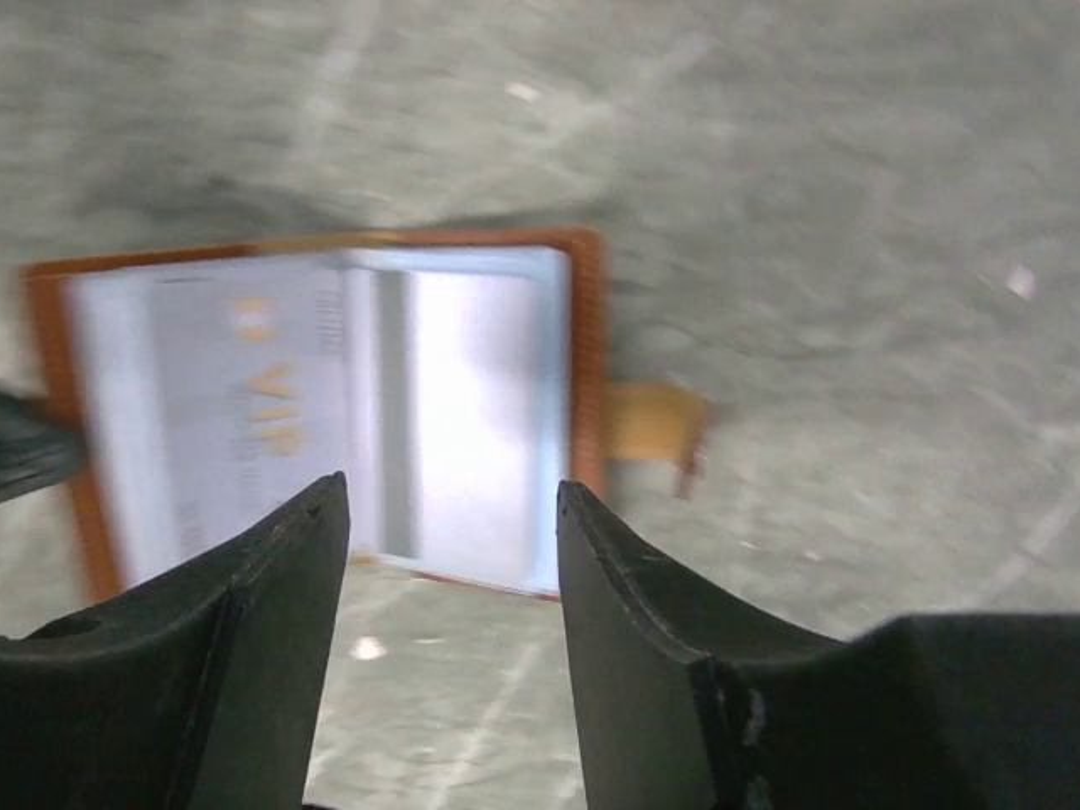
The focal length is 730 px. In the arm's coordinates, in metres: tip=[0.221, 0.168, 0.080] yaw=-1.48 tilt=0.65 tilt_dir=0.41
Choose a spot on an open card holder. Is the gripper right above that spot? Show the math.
Open card holder: pixel (491, 388)
Spot straight below the gripper: (511, 410)
Gap right in the picture ≈ -0.006 m
Gap up in the picture ≈ 0.006 m
Picture right, in the arm's axes = (cos(yaw), sin(yaw)) = (cos(-1.48), sin(-1.48)) = (0.091, -0.996)
Picture up, in the arm's axes = (-sin(yaw), cos(yaw)) = (0.996, 0.091)
Move = gap right · picture right + gap up · picture up = -0.006 · (0.091, -0.996) + 0.006 · (0.996, 0.091) = (0.005, 0.007) m
Goal = tip + move = (0.221, 0.168) + (0.005, 0.007) = (0.226, 0.175) m
Distance to move = √(0.005² + 0.007²) = 0.009 m
Lined up (within 0.02 m)? 0.009 < 0.02, so yes
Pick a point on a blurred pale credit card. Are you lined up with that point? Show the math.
Blurred pale credit card: pixel (221, 405)
Spot straight below the gripper: (511, 410)
Gap right in the picture ≈ -0.073 m
Gap up in the picture ≈ 0.005 m
Picture right, in the arm's axes = (cos(yaw), sin(yaw)) = (cos(-1.48), sin(-1.48)) = (0.091, -0.996)
Picture up, in the arm's axes = (-sin(yaw), cos(yaw)) = (0.996, 0.091)
Move = gap right · picture right + gap up · picture up = -0.073 · (0.091, -0.996) + 0.005 · (0.996, 0.091) = (-0.002, 0.073) m
Goal = tip + move = (0.221, 0.168) + (-0.002, 0.073) = (0.219, 0.241) m
Distance to move = √((-0.002)² + 0.073²) = 0.073 m
Lined up (within 0.02 m)? 0.073 ≥ 0.02, so no
